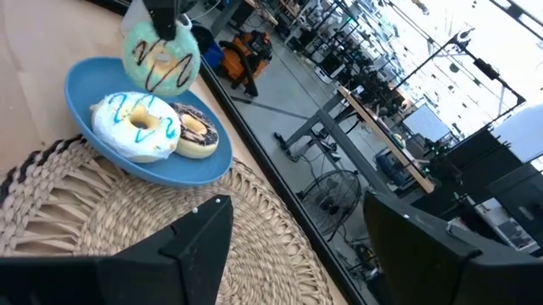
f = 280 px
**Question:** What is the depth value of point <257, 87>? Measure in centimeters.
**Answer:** 359.0 centimeters

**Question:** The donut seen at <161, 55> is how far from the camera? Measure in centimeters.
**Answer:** 29.9 centimeters

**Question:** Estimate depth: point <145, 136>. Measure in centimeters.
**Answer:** 26.4 centimeters

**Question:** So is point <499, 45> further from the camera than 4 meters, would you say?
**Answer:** no

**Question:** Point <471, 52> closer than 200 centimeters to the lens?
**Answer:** no

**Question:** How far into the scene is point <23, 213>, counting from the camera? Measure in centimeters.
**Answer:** 19.3 centimeters

